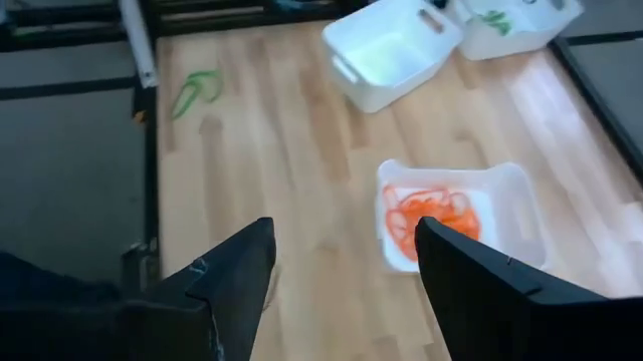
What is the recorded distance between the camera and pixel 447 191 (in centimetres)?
47.9

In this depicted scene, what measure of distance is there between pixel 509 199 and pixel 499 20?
0.41 meters

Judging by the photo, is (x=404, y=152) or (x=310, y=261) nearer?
(x=310, y=261)

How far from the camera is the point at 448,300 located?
8.5cm

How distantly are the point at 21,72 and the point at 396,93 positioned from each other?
5.513 ft

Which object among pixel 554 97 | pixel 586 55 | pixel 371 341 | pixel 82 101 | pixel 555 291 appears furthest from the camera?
pixel 586 55

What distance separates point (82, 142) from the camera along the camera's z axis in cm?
133.2

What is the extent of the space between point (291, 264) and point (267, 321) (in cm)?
7.5

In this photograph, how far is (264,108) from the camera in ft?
1.73

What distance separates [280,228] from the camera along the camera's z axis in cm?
44.8

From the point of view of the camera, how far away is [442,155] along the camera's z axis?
51.2 centimetres

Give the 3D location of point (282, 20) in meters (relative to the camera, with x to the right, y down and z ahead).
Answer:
(-0.069, -0.294, 0.603)

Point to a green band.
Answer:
[196, 90]

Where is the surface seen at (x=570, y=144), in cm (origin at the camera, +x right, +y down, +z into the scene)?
(41.4, -5.7, 53.5)

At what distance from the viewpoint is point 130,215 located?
4.017ft

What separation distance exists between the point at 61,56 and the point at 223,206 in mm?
1531

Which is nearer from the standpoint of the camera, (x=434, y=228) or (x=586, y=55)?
(x=434, y=228)

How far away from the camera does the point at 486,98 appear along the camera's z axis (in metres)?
0.56
